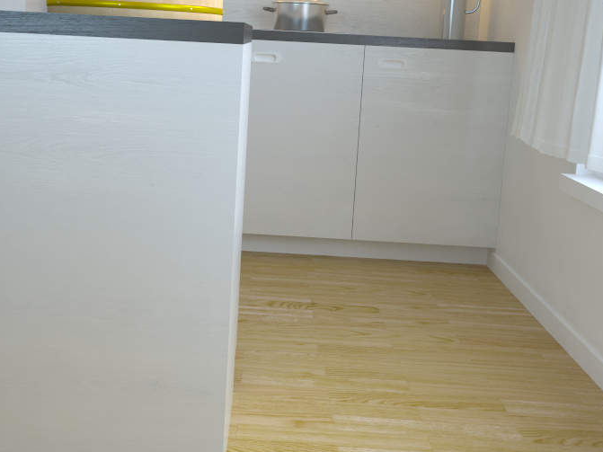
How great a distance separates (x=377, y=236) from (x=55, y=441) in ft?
6.55

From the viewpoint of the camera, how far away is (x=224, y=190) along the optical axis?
149 centimetres

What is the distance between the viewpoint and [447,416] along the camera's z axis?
6.90 feet

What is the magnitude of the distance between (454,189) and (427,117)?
0.32 m

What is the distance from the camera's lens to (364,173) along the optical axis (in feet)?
10.9

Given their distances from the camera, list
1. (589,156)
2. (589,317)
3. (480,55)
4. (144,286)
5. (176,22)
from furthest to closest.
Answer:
(480,55) → (589,317) → (589,156) → (144,286) → (176,22)

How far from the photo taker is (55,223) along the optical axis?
1489 mm

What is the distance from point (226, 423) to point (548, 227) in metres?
1.55

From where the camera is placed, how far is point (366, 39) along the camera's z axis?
125 inches

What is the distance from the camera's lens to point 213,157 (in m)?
1.47

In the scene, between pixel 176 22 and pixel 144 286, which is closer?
pixel 176 22

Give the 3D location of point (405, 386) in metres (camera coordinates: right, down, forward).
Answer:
(0.28, 0.43, 2.25)

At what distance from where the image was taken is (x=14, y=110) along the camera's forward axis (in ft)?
4.71

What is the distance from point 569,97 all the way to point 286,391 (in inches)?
45.3

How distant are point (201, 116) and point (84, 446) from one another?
2.28 feet

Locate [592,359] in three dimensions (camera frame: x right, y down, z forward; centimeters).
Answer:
(83, 38, 241)

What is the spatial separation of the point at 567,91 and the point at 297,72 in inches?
47.4

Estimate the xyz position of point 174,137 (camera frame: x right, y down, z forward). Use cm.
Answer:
(-24, -16, 146)

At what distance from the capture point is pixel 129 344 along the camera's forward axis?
1551 millimetres

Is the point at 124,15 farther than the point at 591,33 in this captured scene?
No

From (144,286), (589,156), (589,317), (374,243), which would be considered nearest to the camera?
(144,286)

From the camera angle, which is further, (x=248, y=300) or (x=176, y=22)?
(x=248, y=300)

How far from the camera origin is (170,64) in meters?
1.43
